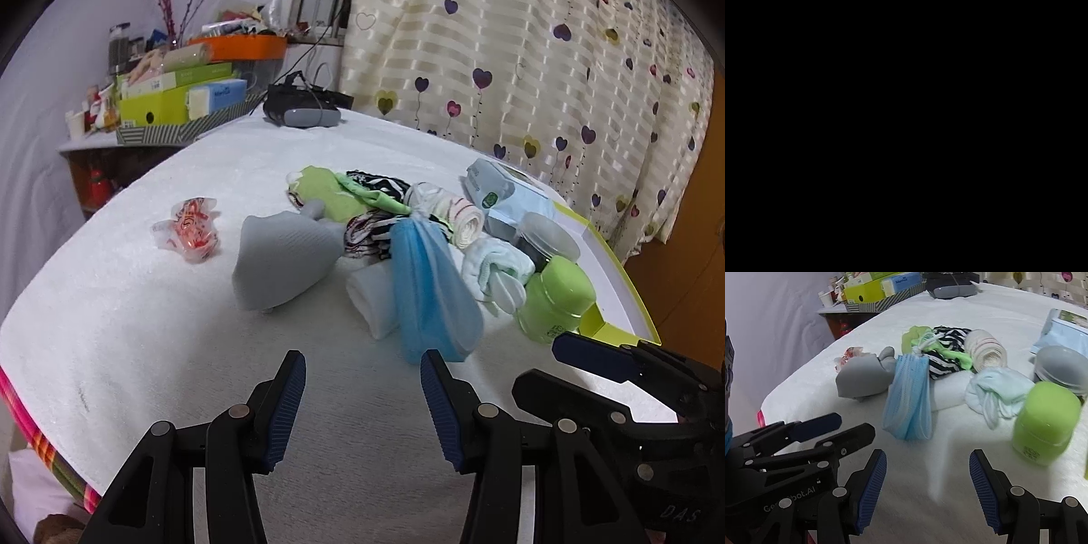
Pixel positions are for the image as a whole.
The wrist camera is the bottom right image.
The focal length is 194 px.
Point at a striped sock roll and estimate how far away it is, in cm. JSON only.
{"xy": [944, 365], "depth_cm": 19.6}
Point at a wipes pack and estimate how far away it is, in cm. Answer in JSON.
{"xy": [1068, 331], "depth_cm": 18.0}
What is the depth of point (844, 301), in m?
0.816
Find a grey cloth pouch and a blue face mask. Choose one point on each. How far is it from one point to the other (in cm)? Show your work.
Grey cloth pouch: at (861, 380), depth ≈ 22.6 cm
Blue face mask: at (910, 402), depth ≈ 17.4 cm
Gap in the image plane ≈ 7.0 cm
Depth gap = 22.6 − 17.4 = 5.2 cm
Distance = √(gap in the image plane² + depth gap²) = √(7.0² + 5.2²) = 8.7 cm
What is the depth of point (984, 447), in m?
0.176
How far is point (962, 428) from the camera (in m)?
0.196
